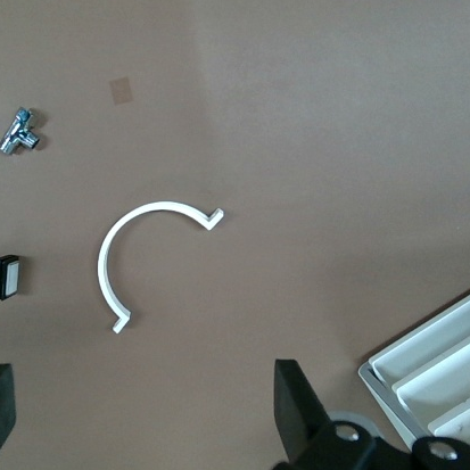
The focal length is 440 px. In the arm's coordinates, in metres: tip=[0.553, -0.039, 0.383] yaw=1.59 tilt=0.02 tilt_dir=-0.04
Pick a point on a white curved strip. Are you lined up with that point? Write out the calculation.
White curved strip: at (164, 205)
Where the gripper would land: (166, 221)
Error right in the picture ≈ -0.002 m
Error up in the picture ≈ 0.021 m
Picture right, in the arm's axes = (cos(yaw), sin(yaw)) = (cos(1.59), sin(1.59)) = (-0.019, 1.000)
Picture up, in the arm's axes = (-sin(yaw), cos(yaw)) = (-1.000, -0.019)
Move = error right × picture right + error up × picture up = -0.002 × (-0.019, 1.000) + 0.021 × (-1.000, -0.019) = (-0.021, -0.002) m
New position = tip + move = (0.553, -0.039) + (-0.021, -0.002) = (0.532, -0.041) m
Distance to move = √((-0.021)² + (-0.002)²) = 0.021 m
Lined up (within 0.02 m)? 0.021 ≥ 0.02, so no
